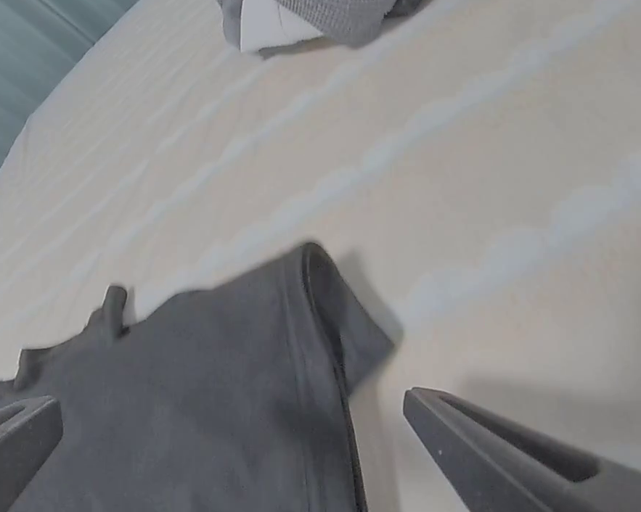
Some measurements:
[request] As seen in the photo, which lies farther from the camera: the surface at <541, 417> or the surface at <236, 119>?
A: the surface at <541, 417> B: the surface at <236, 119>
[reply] B
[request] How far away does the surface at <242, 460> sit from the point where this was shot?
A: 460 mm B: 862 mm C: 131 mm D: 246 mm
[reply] C
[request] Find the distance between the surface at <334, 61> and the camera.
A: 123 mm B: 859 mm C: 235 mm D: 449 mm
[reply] C
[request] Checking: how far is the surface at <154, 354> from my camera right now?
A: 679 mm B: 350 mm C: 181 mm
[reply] C
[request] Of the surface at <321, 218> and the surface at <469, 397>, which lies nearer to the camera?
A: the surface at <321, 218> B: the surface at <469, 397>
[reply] B
